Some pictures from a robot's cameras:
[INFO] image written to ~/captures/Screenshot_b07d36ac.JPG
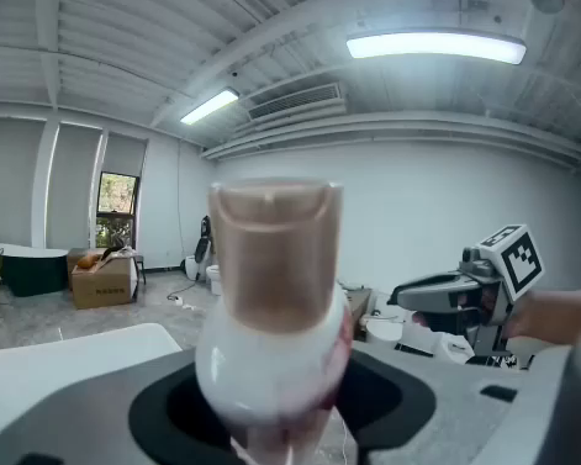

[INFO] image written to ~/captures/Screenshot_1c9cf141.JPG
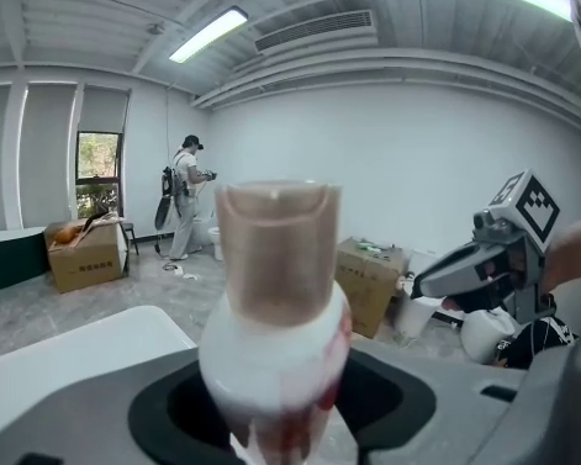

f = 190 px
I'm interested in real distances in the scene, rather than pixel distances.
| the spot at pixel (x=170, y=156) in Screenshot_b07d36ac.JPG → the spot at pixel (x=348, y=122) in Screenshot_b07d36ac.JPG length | 3.49 meters |
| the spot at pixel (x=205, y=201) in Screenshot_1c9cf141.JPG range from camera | 3.70 meters |
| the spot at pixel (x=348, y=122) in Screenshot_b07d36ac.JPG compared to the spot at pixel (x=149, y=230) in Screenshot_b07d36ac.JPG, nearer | the spot at pixel (x=348, y=122) in Screenshot_b07d36ac.JPG |
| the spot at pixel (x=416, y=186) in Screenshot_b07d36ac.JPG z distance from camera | 2.06 meters |
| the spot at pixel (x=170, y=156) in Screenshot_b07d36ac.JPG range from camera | 3.44 meters |
